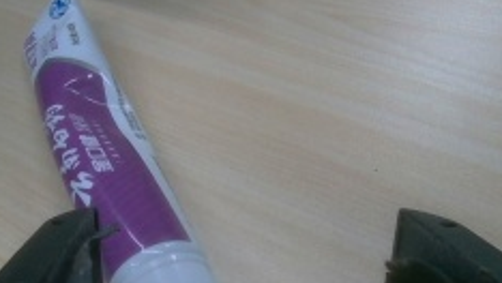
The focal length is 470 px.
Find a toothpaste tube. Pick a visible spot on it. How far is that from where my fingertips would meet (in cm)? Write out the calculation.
Where the fingertips would meet: at (239, 232), depth ≈ 11.2 cm
Toothpaste tube: at (108, 179), depth ≈ 14.7 cm
Forward = object depth − fingertip depth = 14.7 − 11.2 = 3.5 cm
Right of the fingertips ≈ -3.9 cm
Down from the fingertips ≈ -1.5 cm
Total distance = √(forward² + right² + down²) = √(3.5² + (-3.9)² + (-1.5)²) = 5.5 cm
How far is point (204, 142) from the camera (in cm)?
19.1
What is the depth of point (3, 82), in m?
0.236
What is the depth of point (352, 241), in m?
0.155
